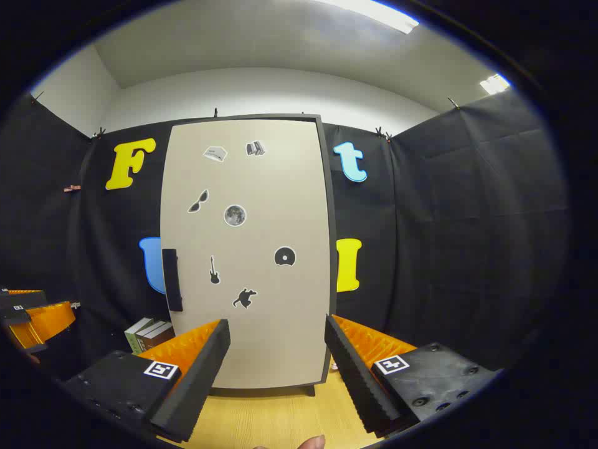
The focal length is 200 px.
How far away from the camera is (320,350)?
406mm

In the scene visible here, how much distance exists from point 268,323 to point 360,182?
94.4cm

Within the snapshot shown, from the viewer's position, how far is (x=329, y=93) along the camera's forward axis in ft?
3.740

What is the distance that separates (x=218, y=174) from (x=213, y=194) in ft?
0.178

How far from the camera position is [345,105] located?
3.787 feet

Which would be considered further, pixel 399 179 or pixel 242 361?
pixel 399 179

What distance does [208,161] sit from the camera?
15.47 inches

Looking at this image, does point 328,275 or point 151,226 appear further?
point 151,226

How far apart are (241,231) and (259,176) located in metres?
0.141

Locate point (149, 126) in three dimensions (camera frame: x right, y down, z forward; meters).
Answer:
(-0.762, -0.608, 0.710)

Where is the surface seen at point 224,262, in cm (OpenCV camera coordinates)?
(-15.0, 8.9, 37.9)

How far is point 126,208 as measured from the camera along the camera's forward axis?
66.0cm

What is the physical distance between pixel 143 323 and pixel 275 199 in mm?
757

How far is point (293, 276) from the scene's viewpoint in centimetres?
41.0

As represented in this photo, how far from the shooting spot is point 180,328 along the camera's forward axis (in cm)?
32.4

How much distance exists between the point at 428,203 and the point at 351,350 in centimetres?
89.1

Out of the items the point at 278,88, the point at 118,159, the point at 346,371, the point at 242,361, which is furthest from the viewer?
the point at 278,88

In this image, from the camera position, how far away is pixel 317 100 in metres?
1.114

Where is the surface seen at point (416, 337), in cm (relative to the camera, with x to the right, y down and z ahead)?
(58.0, 58.1, 67.9)

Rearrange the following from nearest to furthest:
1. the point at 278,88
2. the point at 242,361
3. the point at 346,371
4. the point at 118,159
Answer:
the point at 346,371
the point at 242,361
the point at 118,159
the point at 278,88

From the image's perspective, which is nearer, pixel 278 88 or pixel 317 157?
pixel 317 157

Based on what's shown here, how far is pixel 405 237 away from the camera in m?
0.881

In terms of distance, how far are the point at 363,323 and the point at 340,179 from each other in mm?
950
